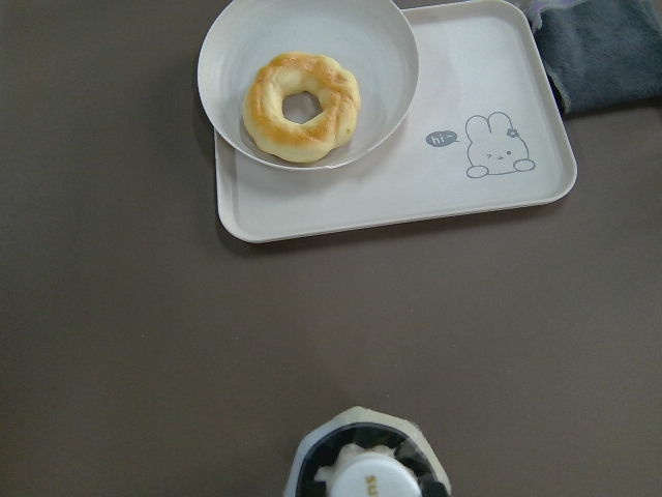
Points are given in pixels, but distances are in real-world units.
distance from the point at 125,229 to the point at 591,18: 47.7 cm
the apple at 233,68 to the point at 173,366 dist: Not in frame
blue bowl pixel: Blue bowl not visible
camera range to the tray at 465,198: 40.9 cm
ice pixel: No ice in view
